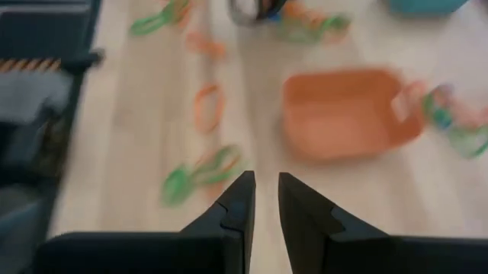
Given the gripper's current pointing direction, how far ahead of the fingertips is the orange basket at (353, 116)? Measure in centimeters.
23.6
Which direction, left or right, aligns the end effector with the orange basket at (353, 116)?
right
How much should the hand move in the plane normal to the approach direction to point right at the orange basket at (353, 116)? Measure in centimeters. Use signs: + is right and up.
[14.0, -3.7]
